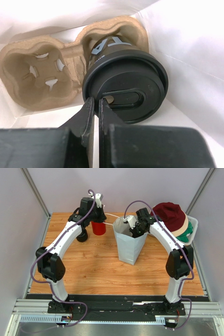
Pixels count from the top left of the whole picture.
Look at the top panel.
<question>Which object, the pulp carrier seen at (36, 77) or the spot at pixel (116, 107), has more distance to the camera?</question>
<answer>The pulp carrier seen at (36, 77) lies farther out.</answer>
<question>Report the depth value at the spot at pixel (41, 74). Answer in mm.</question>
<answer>About 253 mm.</answer>
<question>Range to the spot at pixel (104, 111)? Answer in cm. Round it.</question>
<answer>Maybe 10 cm.</answer>
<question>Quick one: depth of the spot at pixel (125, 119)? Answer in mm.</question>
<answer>It's about 161 mm away.</answer>
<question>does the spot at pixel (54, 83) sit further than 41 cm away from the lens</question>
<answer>No</answer>
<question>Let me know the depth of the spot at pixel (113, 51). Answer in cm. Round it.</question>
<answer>15 cm, roughly.</answer>
